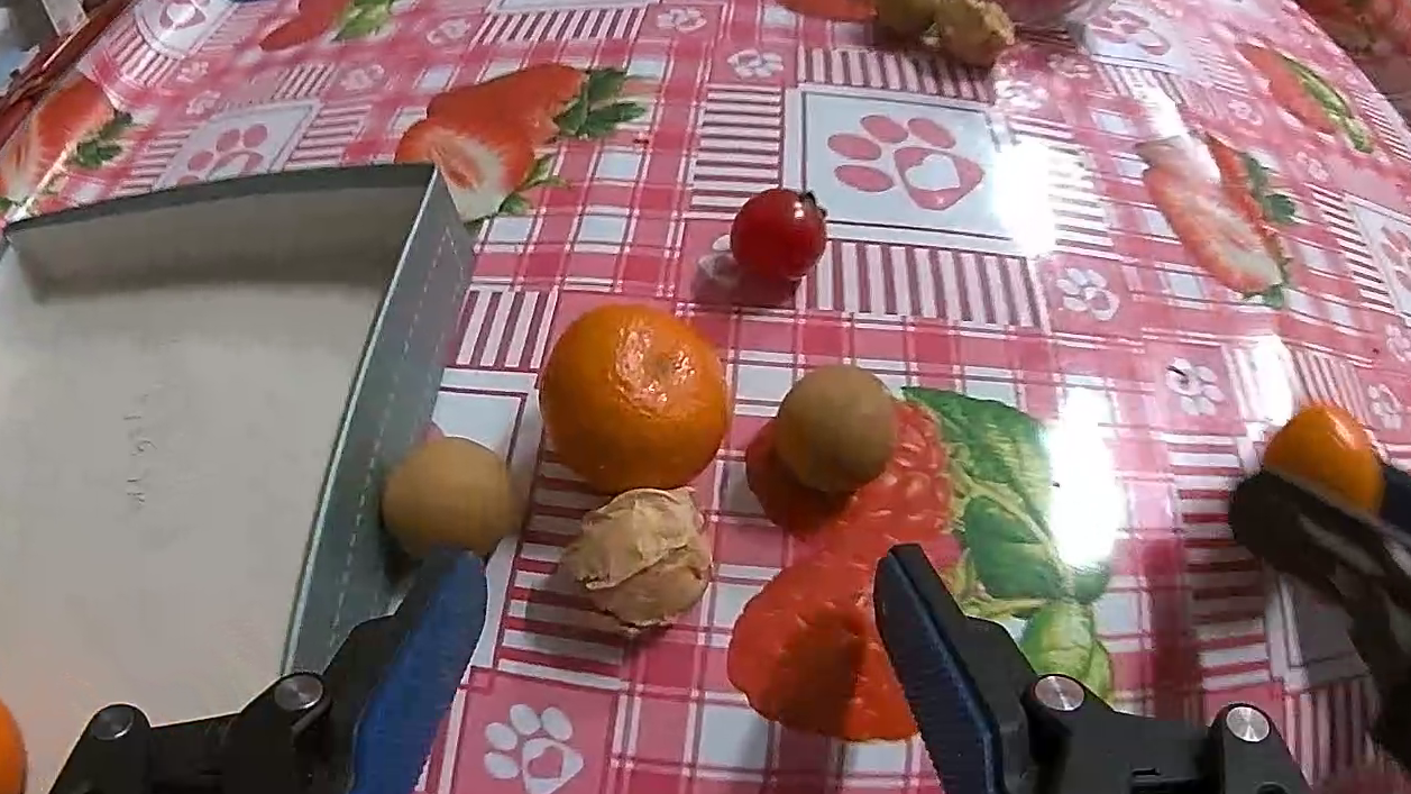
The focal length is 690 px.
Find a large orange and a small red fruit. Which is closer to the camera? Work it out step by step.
Large orange: pixel (630, 382), depth ≈ 12.5 cm
Small red fruit: pixel (780, 230), depth ≈ 16.0 cm
Comparison: 12.5 < 16.0
Closer: large orange
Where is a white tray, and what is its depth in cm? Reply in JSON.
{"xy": [175, 398], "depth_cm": 16.1}
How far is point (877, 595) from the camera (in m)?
0.115
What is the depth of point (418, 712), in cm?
8.4
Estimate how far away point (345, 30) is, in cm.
27.0
